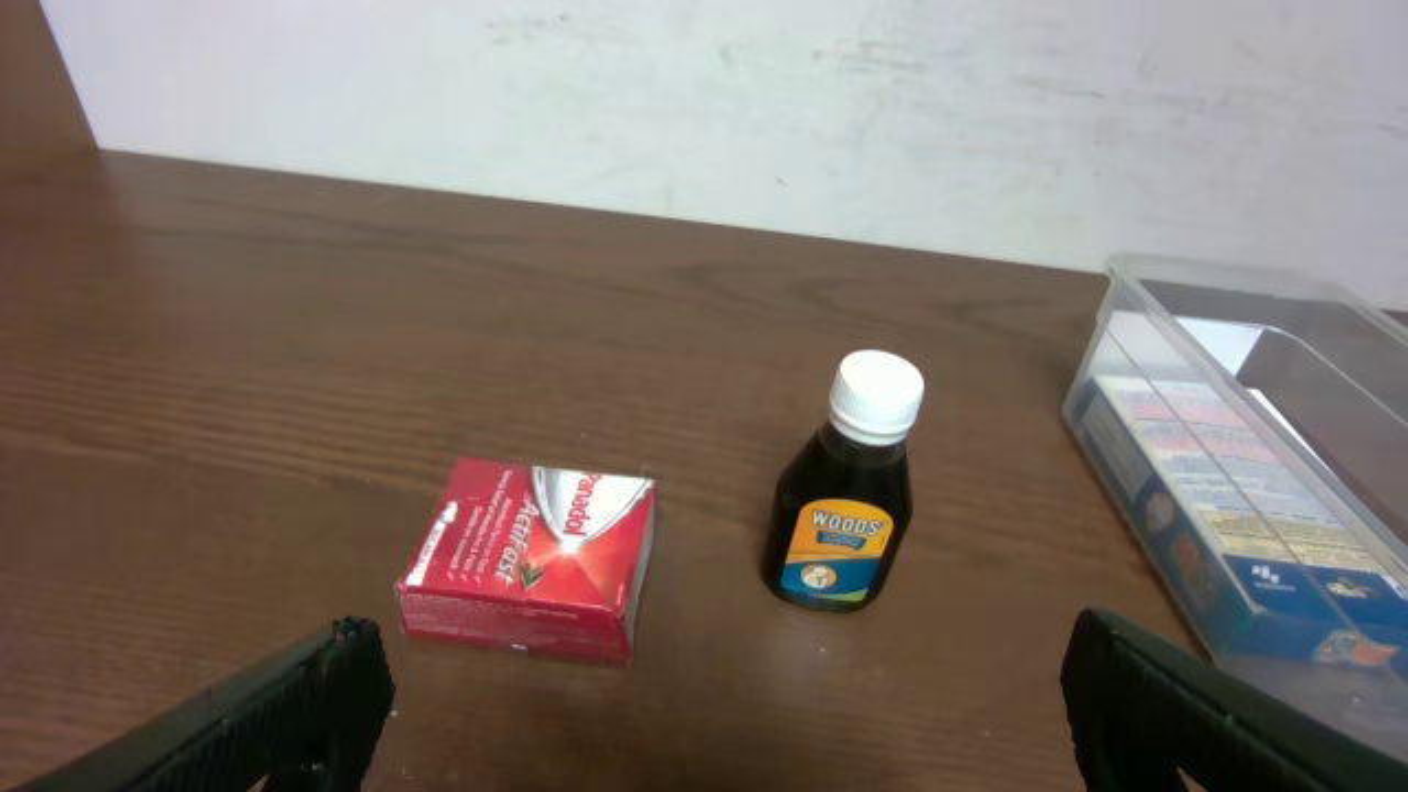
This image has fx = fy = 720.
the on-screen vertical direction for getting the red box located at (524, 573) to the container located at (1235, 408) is up
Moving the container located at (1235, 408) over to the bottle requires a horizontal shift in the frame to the left.
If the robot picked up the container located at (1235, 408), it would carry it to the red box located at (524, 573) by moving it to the left in the frame.
